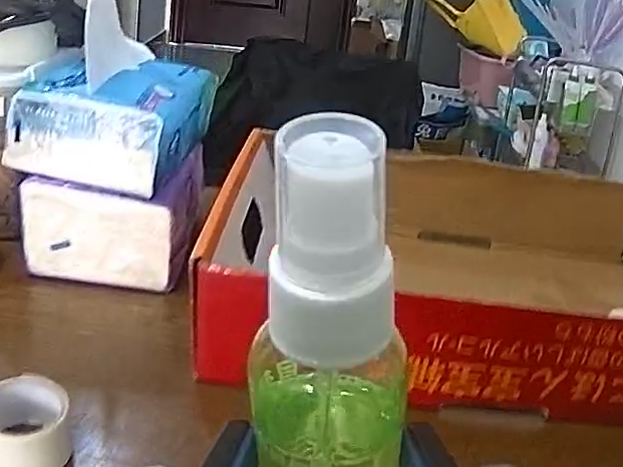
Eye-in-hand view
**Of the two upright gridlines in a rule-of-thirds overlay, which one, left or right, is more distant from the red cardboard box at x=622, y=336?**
left

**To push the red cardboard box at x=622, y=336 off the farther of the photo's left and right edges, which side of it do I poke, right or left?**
right

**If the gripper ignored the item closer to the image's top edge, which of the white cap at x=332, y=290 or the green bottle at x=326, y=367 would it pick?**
the green bottle

